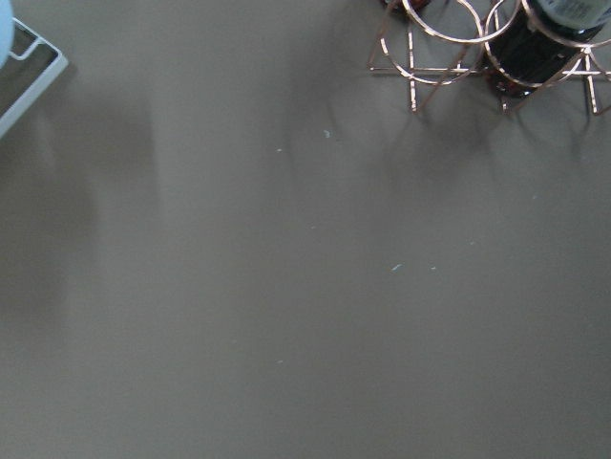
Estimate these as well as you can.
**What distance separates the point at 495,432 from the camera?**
33.9 centimetres.

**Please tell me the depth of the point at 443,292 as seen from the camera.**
I'd estimate 35.4 centimetres.

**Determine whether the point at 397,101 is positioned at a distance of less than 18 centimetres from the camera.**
No.

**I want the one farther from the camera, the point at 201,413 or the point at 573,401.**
The point at 573,401 sits farther back.

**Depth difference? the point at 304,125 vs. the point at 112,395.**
6.2 centimetres, approximately.

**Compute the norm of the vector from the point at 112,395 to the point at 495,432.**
They're about 28.1 centimetres apart.

